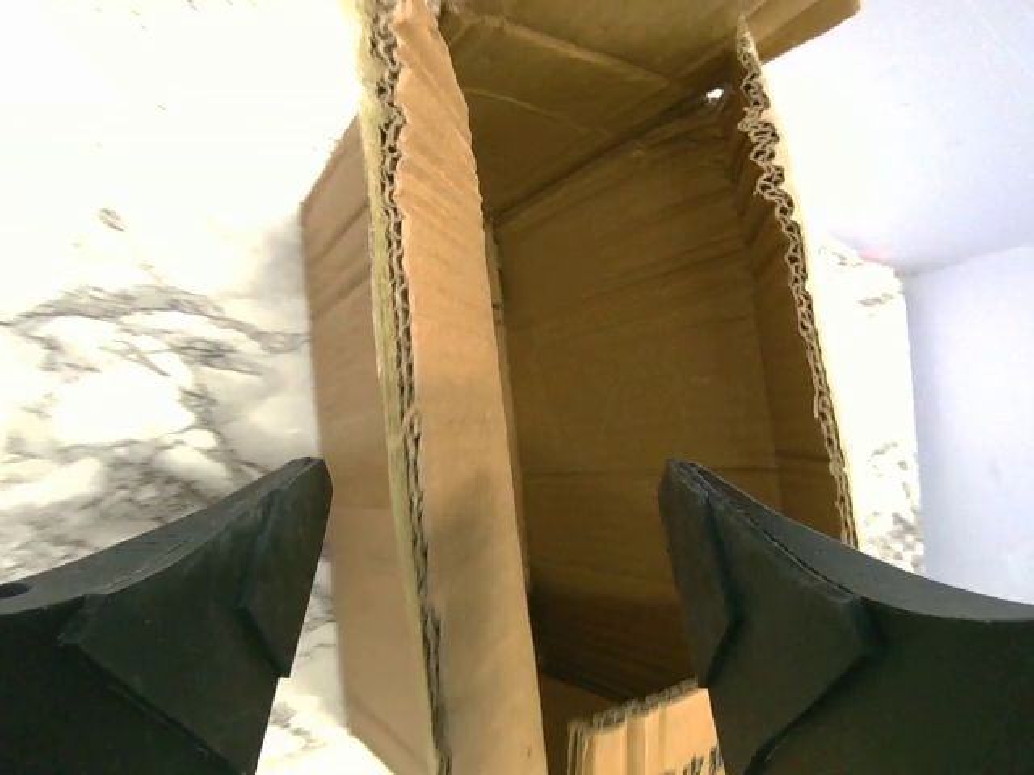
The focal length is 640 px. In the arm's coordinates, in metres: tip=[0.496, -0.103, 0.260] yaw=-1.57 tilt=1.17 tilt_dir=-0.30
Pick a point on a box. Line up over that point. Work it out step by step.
Box: pixel (558, 257)
Spot straight below the gripper: (257, 504)
Offset right in the image ≈ 0.134 m
Offset up in the image ≈ 0.142 m
Image right, in the arm's axes = (cos(yaw), sin(yaw)) = (cos(-1.57), sin(-1.57)) = (0.001, -1.000)
Image up, in the arm's axes = (-sin(yaw), cos(yaw)) = (1.000, 0.001)
Move = offset right × image right + offset up × image up = 0.134 × (0.001, -1.000) + 0.142 × (1.000, 0.001) = (0.142, -0.134) m
Target = tip + move = (0.496, -0.103) + (0.142, -0.134) = (0.638, -0.237) m
Length of the move = √(0.142² + (-0.134)²) = 0.195 m
Lined up before moving (within 0.02 m)? 0.195 ≥ 0.02, so no
